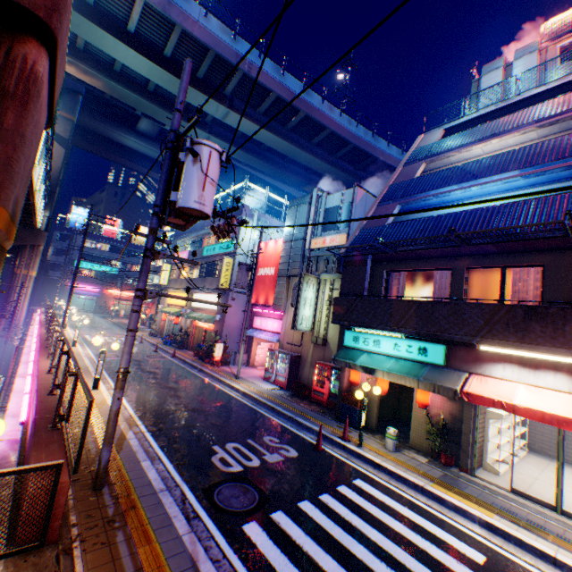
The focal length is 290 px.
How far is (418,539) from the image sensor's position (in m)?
6.19

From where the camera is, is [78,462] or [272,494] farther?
[272,494]

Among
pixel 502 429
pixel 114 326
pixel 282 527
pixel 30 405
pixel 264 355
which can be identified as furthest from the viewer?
pixel 114 326

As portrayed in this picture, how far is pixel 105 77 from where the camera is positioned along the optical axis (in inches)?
1021

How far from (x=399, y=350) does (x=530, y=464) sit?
21.4 ft

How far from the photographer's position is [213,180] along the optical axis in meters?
6.48

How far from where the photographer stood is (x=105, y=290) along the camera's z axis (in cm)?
6012

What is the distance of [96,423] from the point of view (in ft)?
29.2

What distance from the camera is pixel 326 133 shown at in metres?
30.9

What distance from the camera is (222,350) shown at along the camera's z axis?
842 inches

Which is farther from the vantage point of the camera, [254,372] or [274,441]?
[254,372]

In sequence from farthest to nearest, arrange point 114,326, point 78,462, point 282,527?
point 114,326 → point 282,527 → point 78,462

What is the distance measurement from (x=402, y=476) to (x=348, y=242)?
30.0 ft

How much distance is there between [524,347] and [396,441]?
17.5 feet

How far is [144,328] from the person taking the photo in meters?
40.1

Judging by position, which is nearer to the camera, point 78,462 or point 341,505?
point 78,462

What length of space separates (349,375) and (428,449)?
406cm

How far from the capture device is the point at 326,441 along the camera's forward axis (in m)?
10.7

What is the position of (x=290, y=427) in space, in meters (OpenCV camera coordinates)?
(0.16, 5.73, 11.56)

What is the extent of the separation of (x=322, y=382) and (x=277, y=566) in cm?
1044

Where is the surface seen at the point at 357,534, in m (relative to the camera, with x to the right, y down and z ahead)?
(1.53, 5.27, 6.07)

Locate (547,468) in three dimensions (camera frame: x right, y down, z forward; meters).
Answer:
(9.85, 6.88, 10.77)

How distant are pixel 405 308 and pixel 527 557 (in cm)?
656
